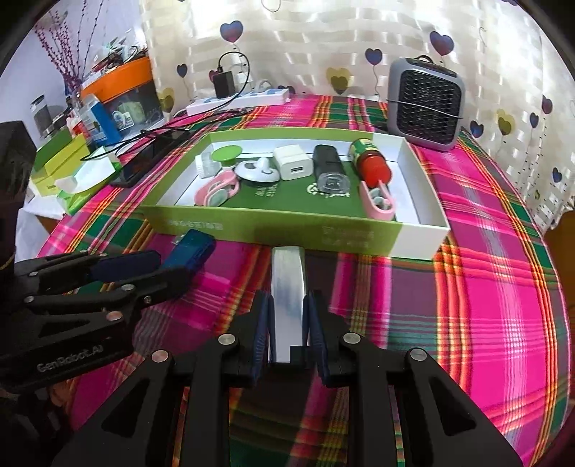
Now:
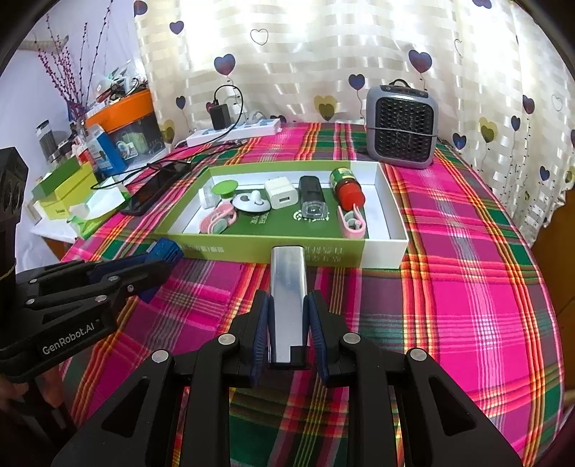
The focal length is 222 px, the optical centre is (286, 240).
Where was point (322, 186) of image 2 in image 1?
[341, 158]
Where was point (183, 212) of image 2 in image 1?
[176, 181]
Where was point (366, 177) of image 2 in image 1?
[389, 153]
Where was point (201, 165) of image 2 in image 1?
[201, 133]
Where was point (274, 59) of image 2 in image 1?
[286, 27]
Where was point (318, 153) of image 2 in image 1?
[332, 125]
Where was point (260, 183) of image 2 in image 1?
[268, 150]
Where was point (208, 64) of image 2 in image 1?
[213, 31]
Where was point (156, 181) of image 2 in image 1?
[151, 151]
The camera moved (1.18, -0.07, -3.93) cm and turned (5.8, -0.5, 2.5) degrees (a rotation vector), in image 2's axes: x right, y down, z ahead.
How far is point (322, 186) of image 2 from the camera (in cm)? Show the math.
In image 1: (341, 158)
Lens distortion: too large to triangulate
Depth ≈ 28.1 cm
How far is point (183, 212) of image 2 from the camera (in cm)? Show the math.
In image 1: (176, 181)
Lens distortion: too large to triangulate
Depth ≈ 24.7 cm
